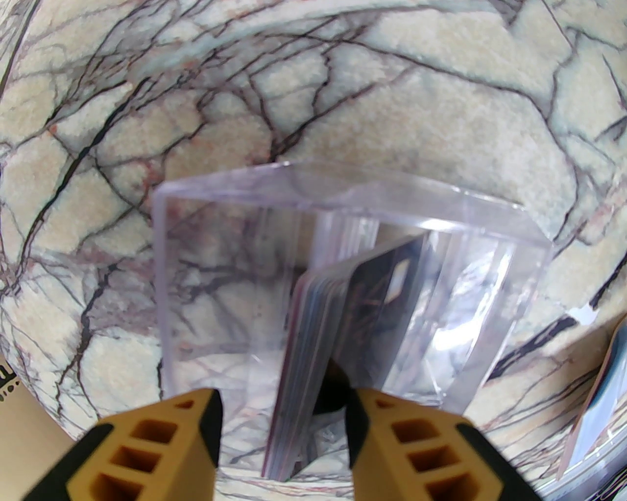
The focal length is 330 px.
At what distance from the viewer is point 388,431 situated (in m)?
0.06

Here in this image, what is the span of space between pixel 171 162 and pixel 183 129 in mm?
15

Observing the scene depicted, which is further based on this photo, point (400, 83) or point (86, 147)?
point (86, 147)

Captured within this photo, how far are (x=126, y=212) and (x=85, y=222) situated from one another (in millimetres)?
31

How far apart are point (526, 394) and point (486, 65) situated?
0.17m

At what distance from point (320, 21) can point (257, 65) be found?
0.03 metres

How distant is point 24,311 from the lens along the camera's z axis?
0.629 feet

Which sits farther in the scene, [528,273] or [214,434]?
[528,273]

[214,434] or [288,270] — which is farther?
[288,270]

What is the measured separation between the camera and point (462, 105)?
9.8 cm

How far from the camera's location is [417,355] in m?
0.13

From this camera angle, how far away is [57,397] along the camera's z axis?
22.9cm

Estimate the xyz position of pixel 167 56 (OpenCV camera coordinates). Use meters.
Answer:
(-0.048, -0.075, 0.111)

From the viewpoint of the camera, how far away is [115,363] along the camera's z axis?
179 millimetres

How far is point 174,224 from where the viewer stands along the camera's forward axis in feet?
0.44

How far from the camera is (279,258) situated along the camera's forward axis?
132 mm

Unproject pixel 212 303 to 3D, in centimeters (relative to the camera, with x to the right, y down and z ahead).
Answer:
(-3.3, 2.9, 14.5)

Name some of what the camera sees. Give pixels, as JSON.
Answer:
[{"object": "clear plastic box", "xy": [205, 274]}, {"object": "black card", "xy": [387, 289]}]
